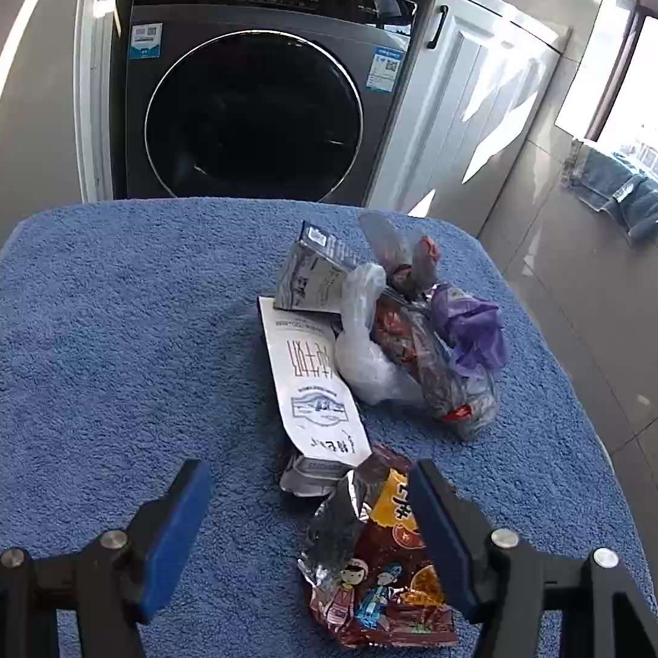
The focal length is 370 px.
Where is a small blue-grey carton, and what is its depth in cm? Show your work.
Pixel: (309, 272)
Endpoints: (302, 311), (332, 235)
Apparent span = √((332 - 302)² + (311 - 235)²) = 82 px
Real span ≈ 5.7 cm
Depth = focal length × real span / apparent span = 370 × 5.7 / 82 = 25.7 cm
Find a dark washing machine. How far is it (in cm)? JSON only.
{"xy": [248, 102], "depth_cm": 62.7}
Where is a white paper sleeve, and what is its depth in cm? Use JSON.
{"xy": [309, 383], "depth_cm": 21.9}
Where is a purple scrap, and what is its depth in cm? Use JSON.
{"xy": [472, 333], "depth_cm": 23.0}
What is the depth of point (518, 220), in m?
0.882
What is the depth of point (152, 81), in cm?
54.8
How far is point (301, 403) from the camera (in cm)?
20.9
